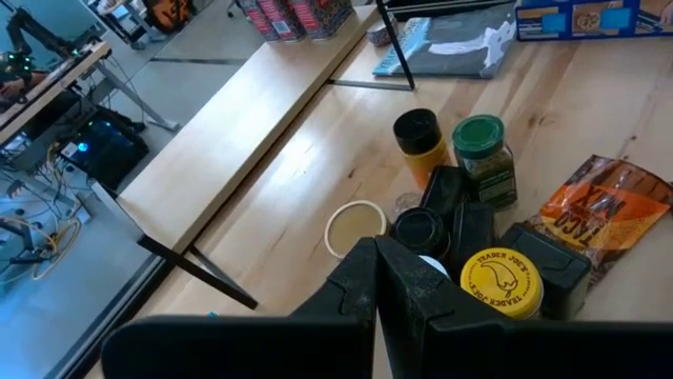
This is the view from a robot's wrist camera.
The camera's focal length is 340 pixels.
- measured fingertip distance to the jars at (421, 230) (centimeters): 17.4
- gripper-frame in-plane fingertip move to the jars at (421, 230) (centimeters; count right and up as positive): (5.6, -6.7)
